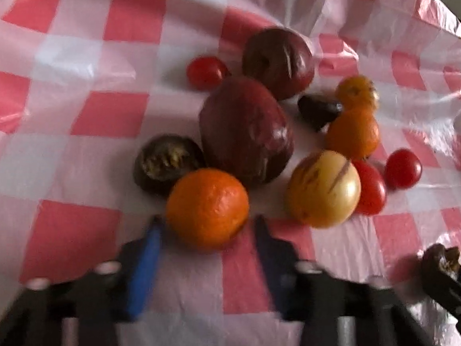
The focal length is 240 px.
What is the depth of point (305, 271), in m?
0.075
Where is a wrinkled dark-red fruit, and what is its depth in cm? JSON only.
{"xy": [246, 131], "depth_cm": 12.2}
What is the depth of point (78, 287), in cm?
6.5
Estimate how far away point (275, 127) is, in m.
0.124
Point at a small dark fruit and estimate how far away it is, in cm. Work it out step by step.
Pixel: (169, 156)
Opposite edges: (137, 184), (193, 140)
Size in the image = sqrt((193 - 137)^2 + (184 - 140)^2) = 71 px
Real size ≈ 4.0 cm
Distance = focal length * real size / size in the image = 240 * 4.0 / 71 = 13.5 cm
